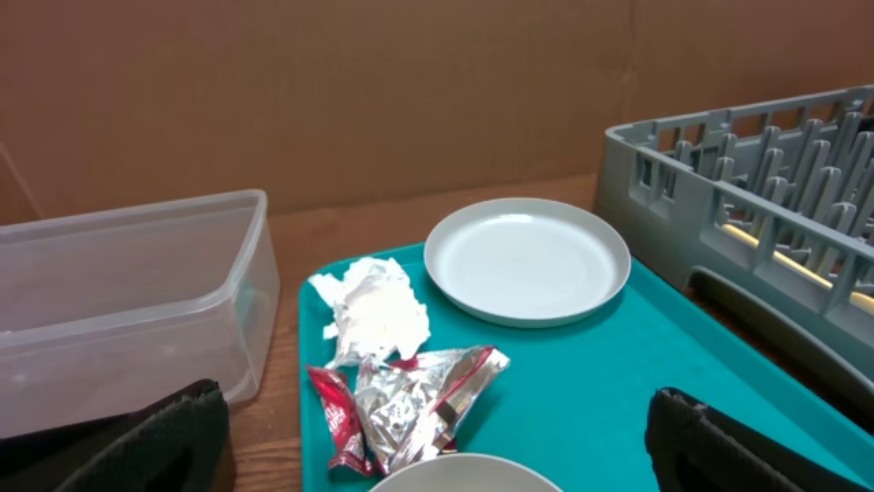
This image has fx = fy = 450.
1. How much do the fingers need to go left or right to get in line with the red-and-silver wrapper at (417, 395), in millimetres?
left 13 millimetres
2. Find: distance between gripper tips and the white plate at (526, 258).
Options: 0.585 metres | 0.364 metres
0.364 metres
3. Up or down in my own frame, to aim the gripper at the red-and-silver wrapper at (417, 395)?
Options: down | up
down
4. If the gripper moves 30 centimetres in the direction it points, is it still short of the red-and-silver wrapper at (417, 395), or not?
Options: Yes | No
No
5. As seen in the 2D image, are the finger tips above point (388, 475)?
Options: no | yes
yes
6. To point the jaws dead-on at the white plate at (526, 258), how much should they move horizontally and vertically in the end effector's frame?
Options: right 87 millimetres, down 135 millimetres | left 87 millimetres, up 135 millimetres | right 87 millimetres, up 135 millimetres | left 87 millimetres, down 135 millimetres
right 87 millimetres, down 135 millimetres
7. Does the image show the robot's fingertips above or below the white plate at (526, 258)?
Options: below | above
below
